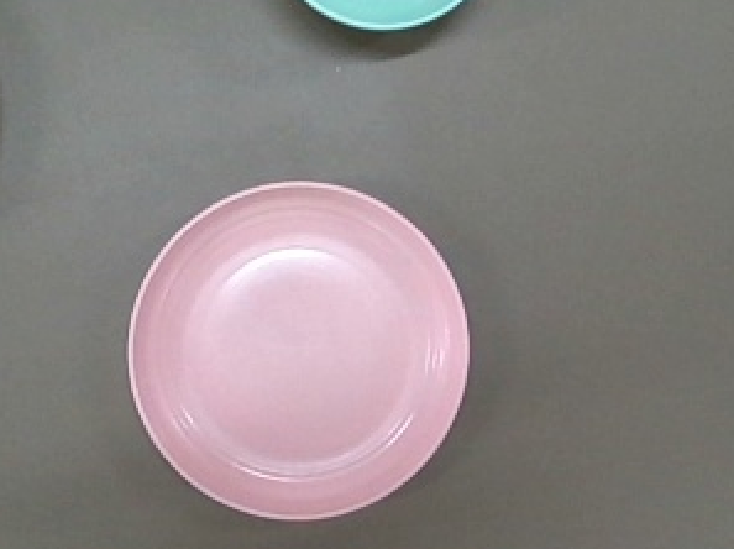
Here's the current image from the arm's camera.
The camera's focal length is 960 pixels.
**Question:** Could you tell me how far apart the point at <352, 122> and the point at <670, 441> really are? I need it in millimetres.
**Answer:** 279 millimetres

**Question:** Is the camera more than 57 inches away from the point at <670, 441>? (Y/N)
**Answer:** N

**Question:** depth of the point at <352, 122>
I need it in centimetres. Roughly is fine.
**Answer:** 57 centimetres

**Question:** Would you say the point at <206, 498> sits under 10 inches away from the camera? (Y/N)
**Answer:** N

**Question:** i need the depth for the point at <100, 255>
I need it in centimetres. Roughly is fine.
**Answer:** 56 centimetres

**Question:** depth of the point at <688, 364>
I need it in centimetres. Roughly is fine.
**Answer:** 60 centimetres

